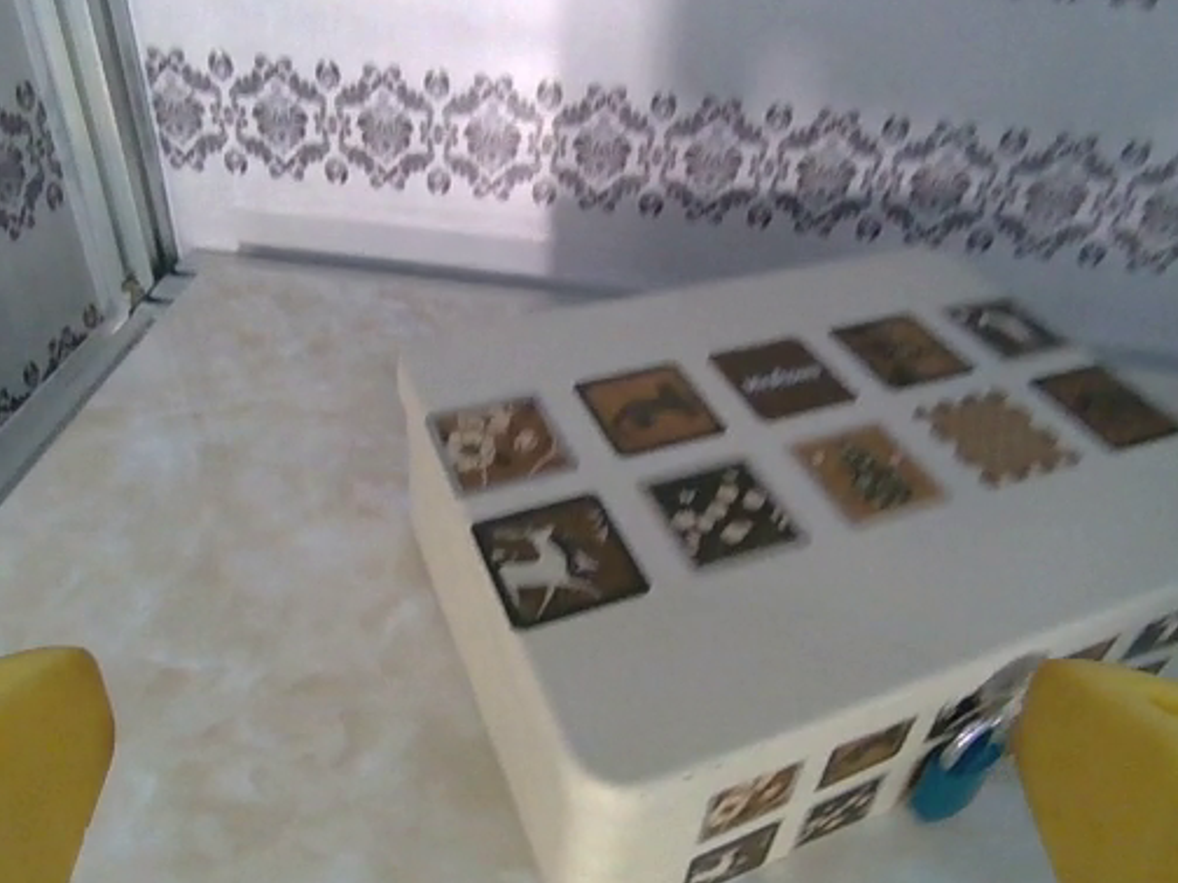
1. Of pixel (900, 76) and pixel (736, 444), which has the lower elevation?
pixel (736, 444)
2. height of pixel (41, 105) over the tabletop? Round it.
approximately 3 inches
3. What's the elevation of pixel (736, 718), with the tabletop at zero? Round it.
approximately 3 inches
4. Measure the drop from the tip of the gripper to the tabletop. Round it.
approximately 8 inches
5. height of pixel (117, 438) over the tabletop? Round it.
approximately 0 inches
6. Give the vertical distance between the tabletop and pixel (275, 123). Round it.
approximately 3 inches
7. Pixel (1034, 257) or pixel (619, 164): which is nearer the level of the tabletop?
pixel (1034, 257)
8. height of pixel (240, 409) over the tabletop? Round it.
approximately 0 inches
